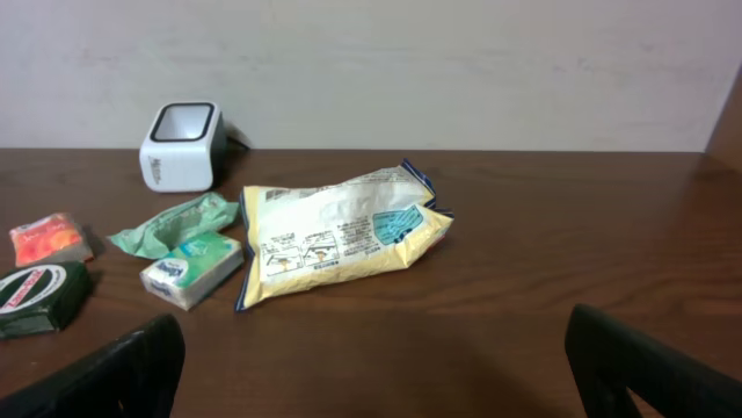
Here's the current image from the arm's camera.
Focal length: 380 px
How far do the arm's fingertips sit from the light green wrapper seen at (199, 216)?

34.6 centimetres

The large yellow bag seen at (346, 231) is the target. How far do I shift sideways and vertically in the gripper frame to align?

Left by 2.0 centimetres; down by 8.6 centimetres

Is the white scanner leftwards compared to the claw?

Yes

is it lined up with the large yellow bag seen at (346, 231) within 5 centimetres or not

No

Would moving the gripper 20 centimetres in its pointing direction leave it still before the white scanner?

Yes

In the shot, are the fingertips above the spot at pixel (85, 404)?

Yes

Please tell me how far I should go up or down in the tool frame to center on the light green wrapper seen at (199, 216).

Down by 10.0 centimetres

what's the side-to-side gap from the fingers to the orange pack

Left by 30.2 centimetres

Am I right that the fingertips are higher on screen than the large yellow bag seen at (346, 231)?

No

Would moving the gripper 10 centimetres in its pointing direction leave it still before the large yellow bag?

Yes

